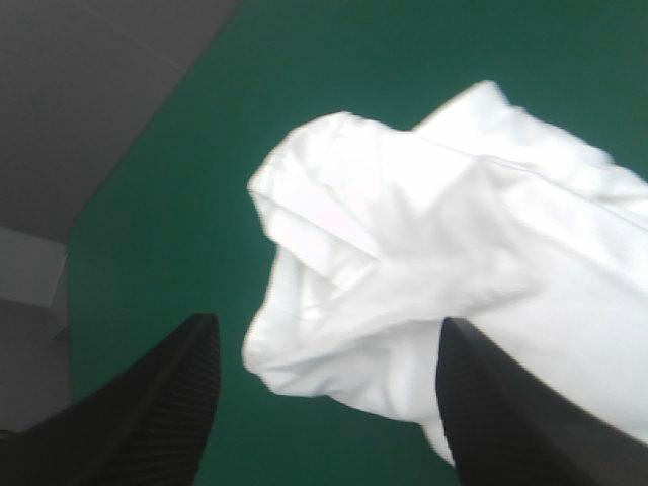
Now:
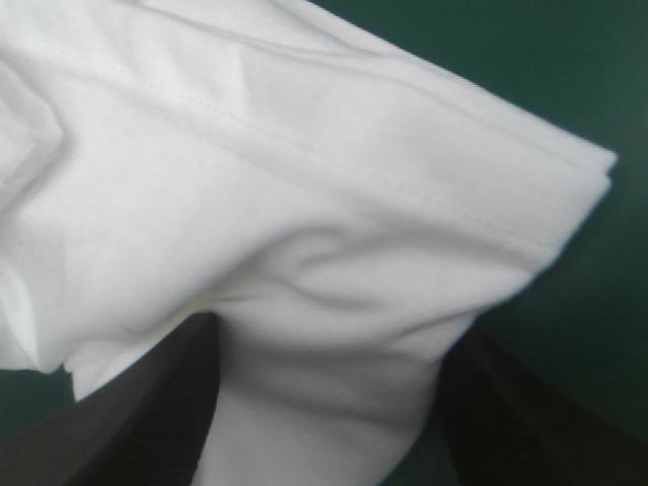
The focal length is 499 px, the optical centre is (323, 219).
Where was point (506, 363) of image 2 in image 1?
on the gripper
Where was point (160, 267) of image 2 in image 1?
[596, 392]
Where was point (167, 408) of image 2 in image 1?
on the gripper
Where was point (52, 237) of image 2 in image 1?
[500, 341]
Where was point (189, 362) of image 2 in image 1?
on the gripper
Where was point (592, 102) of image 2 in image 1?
out of view
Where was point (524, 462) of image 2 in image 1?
on the gripper
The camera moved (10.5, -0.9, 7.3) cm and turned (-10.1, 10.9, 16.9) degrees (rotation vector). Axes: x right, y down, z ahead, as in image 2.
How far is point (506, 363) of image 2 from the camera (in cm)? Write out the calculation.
Match in image 1: it moves with the camera, so can't triangulate
Estimated depth ~ 9.5 cm
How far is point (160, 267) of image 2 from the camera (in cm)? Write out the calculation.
Match in image 1: (596, 392)
Lens distortion: small
With the camera's turn undone = (596, 392) rotated by (10.1, -10.9, -16.9) degrees = (499, 226)
Parallax in x = 499 - 160 = 339 px
Pixels from centre = 499 - 323 = 176 px
Depth = (focal length * move right - pixels from centre * move ahead) / parallax = (499 * 10.5 - 176 * 7.3) / 339 = (5239.5 - 1284.8) / 339 = 3954.7 / 339 = 11.7 cm
